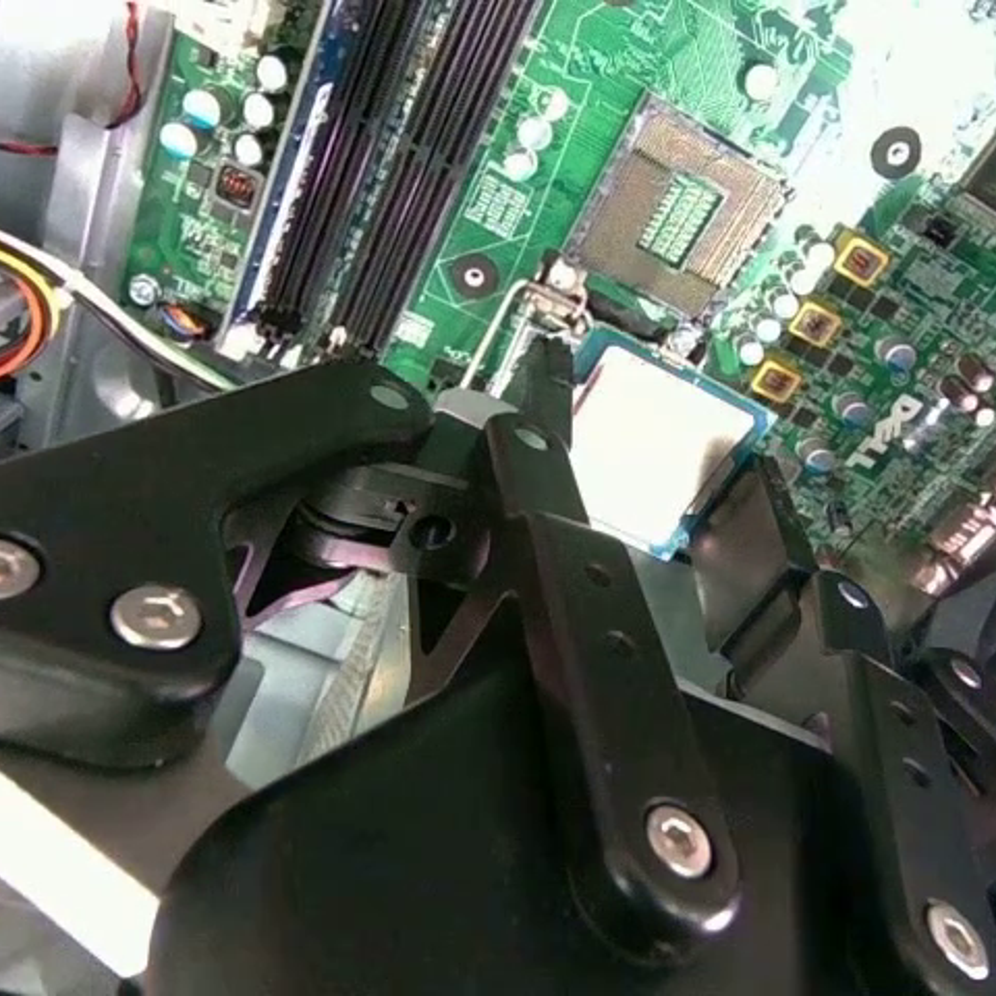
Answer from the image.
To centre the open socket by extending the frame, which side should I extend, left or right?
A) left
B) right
B
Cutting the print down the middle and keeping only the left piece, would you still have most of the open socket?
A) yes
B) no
B
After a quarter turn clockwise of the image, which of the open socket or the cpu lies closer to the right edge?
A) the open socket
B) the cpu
A
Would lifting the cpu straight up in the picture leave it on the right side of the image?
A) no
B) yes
B
